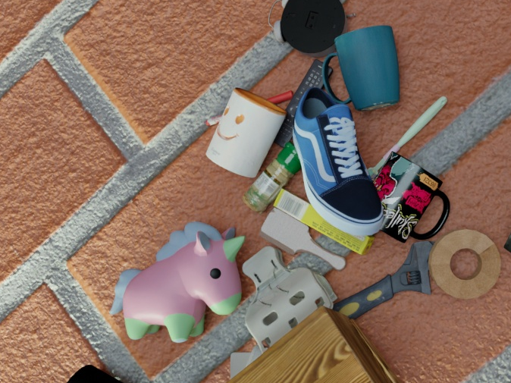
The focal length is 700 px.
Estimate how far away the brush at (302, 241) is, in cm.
101.5
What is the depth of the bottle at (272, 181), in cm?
101.3
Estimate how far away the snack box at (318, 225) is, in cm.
99.4
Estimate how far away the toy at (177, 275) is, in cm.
101.2
